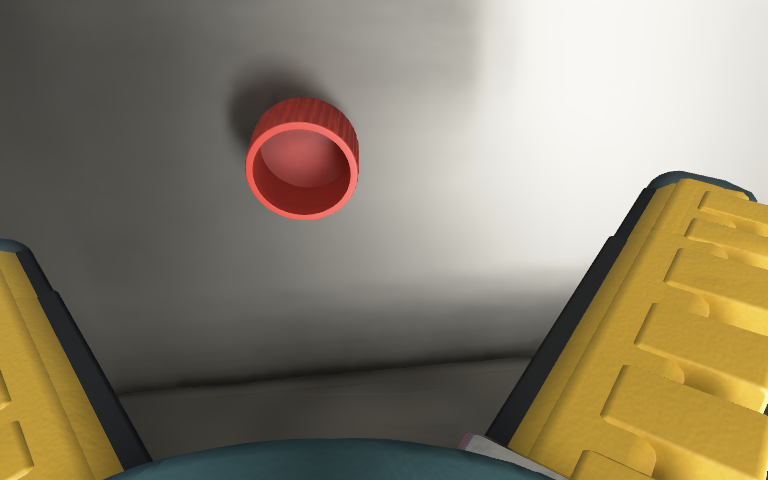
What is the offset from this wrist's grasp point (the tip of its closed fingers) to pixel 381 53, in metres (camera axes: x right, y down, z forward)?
(0.008, -0.058, 0.047)

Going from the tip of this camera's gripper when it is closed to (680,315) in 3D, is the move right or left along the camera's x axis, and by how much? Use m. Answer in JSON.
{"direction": "right", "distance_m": 0.046}

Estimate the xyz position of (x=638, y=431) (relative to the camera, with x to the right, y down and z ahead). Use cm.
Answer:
(2.7, 2.0, 6.3)

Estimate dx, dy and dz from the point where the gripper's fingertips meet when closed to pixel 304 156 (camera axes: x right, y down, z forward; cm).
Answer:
(-1.6, -3.1, 6.2)

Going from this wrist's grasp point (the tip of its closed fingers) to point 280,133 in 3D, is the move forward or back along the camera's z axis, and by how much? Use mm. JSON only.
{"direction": "forward", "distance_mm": 57}

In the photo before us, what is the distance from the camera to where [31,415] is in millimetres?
73

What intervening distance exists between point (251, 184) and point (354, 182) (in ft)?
0.096

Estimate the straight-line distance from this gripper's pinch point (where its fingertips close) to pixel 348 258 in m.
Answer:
0.089

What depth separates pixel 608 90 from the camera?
6.82 inches

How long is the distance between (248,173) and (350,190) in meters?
0.029

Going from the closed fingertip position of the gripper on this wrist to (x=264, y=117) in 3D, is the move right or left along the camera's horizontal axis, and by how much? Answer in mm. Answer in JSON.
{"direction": "left", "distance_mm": 26}

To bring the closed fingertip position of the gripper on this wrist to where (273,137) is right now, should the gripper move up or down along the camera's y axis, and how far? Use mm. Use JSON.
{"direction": "up", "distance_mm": 37}

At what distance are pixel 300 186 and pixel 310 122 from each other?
33 mm

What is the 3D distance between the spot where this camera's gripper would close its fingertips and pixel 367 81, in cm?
7.3

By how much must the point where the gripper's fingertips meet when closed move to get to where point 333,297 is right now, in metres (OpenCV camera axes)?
(-0.010, 0.016, 0.099)

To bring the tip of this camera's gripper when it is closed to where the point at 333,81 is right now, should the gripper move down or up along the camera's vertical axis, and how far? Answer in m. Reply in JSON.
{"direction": "up", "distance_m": 0.051}

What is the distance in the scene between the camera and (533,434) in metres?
0.065

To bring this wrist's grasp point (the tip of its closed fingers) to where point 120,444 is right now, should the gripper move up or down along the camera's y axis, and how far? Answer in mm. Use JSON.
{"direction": "down", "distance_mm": 19}

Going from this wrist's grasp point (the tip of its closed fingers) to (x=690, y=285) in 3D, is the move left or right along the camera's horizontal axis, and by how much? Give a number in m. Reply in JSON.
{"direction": "right", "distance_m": 0.050}

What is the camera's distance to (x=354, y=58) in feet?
0.541
